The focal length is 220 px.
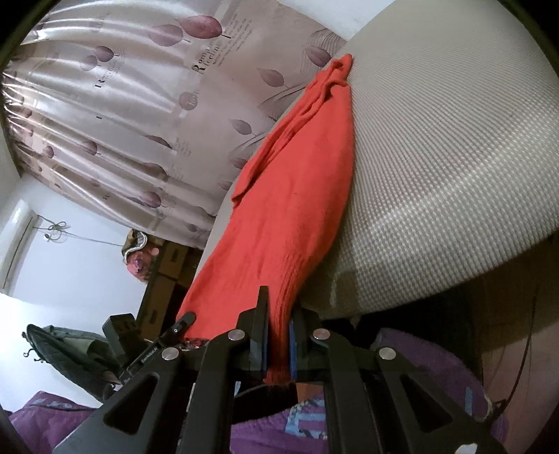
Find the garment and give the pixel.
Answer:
(297, 196)

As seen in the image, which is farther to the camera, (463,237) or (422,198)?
(422,198)

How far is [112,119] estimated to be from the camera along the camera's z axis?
1.944 feet

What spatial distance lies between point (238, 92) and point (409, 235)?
26.26 inches

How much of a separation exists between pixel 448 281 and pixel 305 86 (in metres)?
0.659

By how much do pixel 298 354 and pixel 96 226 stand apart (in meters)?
2.060

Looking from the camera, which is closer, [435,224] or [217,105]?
[435,224]

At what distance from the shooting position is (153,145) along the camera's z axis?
0.724 m

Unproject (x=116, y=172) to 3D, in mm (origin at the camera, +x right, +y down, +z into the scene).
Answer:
(-885, -355, 896)

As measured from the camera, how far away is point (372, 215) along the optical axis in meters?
0.125

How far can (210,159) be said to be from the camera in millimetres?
810

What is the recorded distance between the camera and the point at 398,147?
12.3 cm

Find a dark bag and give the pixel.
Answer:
(69, 352)

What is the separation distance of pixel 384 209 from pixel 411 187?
22mm

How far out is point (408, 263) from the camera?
0.309ft

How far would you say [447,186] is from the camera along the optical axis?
0.267 ft

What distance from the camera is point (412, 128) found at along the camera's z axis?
11.6cm

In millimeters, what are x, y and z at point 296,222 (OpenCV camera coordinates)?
(11, -9, 134)

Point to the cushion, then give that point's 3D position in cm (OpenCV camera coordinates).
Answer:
(436, 175), at (8.5, -3.3, 8.9)

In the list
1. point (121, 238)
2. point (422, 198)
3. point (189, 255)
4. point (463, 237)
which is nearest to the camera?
point (463, 237)
